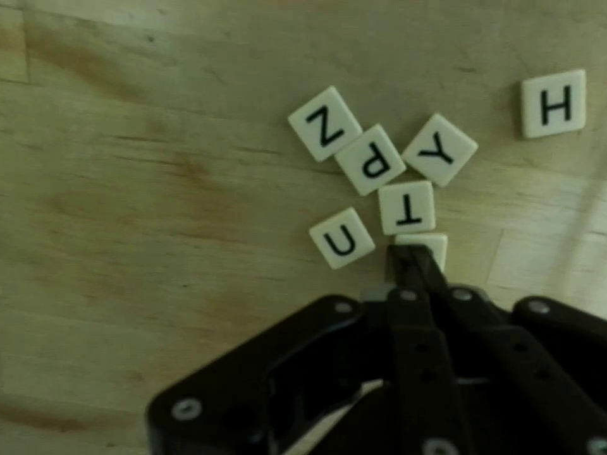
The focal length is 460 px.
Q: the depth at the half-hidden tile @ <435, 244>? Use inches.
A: 6.6 in
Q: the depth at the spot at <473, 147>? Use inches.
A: 6.0 in
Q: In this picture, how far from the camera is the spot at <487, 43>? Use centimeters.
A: 14.4 cm
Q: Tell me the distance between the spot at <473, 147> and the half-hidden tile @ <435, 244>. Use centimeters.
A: 3.7 cm
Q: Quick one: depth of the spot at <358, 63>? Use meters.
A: 0.149 m
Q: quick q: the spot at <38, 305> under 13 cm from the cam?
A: no
